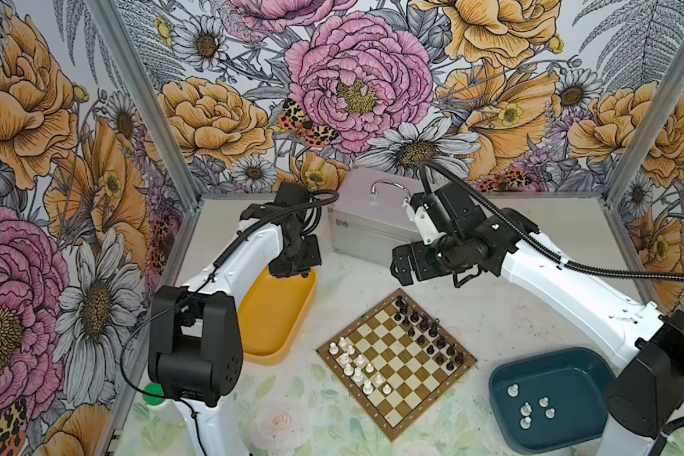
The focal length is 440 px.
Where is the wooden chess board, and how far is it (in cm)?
(388, 362), 91.3 cm
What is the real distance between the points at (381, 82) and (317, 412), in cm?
73.1
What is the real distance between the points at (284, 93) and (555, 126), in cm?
68.0
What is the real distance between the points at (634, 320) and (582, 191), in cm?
89.9
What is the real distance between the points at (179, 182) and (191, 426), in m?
0.825
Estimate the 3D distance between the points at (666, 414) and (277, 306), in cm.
75.6
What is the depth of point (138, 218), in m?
1.029
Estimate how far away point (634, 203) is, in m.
1.198
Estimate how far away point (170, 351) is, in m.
0.515
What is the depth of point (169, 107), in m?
1.069
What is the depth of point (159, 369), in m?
0.515
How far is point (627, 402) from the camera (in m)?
0.492
